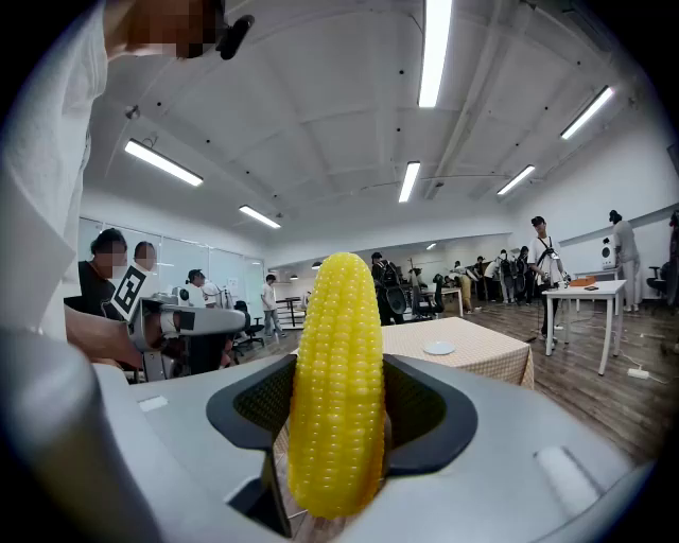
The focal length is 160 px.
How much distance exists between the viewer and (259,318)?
12.557 ft

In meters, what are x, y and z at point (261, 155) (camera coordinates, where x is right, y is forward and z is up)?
(-1.447, 2.417, 2.204)

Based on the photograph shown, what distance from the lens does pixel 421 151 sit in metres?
2.527

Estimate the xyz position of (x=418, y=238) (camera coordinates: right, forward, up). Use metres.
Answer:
(2.176, 4.078, 0.969)

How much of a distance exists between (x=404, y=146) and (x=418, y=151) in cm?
32.9

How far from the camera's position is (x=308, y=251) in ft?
15.432

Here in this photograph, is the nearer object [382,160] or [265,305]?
[382,160]

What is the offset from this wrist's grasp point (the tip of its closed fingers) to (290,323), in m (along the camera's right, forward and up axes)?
(-1.552, 4.745, -1.561)

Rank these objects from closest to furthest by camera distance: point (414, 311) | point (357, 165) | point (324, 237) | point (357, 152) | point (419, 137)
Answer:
point (419, 137) < point (357, 152) < point (357, 165) < point (414, 311) < point (324, 237)

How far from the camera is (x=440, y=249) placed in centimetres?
479.7

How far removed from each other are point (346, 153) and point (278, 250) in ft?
11.360

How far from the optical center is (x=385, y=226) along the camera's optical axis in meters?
4.289

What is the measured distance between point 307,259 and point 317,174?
2365mm

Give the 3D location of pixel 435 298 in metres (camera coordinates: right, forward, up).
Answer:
(2.042, 3.080, -0.535)

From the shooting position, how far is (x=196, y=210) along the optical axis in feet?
8.674

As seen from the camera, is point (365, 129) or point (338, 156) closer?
point (365, 129)

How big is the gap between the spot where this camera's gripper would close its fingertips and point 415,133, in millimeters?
3495

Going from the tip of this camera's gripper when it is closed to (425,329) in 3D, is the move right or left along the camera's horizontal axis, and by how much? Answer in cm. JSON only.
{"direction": "right", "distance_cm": 62.6}

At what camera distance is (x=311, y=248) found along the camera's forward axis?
468.8 cm

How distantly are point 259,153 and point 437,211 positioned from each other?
4619 millimetres

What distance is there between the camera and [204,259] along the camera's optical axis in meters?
2.788

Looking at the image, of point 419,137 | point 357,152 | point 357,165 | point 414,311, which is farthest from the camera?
point 414,311

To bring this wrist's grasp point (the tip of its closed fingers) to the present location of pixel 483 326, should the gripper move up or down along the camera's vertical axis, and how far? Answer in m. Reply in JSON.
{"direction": "down", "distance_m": 0.975}

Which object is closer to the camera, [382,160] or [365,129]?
[365,129]

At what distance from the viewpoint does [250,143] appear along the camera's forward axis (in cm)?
210.6

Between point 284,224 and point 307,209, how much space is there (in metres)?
0.938

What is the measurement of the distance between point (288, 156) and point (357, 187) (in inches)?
74.59
